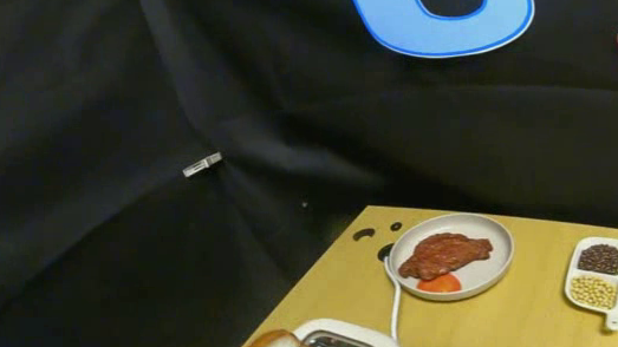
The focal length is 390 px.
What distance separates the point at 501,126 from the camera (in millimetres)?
591

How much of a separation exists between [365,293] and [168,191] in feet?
1.75

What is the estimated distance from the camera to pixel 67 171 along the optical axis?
28.31 inches

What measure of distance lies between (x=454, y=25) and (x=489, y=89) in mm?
134

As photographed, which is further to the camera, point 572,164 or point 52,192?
point 52,192

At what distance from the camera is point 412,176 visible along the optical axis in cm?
76.2

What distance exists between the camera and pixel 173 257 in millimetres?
843

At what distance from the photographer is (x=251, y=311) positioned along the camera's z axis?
3.054ft

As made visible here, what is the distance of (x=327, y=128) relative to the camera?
0.82 metres

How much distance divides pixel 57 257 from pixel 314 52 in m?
0.69

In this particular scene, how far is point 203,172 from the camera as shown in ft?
3.02

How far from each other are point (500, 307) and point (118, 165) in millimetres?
802

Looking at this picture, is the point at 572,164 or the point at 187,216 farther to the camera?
the point at 187,216

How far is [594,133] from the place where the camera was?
489 mm

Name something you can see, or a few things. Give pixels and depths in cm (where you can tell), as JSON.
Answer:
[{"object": "orange slice", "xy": [438, 283], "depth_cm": 52.1}, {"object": "white cord", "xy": [396, 300]}, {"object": "white round plate", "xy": [489, 253], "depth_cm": 54.6}]

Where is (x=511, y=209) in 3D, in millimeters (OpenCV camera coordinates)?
(375, 60, 657)

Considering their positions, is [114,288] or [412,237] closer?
[412,237]

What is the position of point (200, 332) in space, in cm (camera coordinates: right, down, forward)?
(-27.8, 41.7, 84.1)
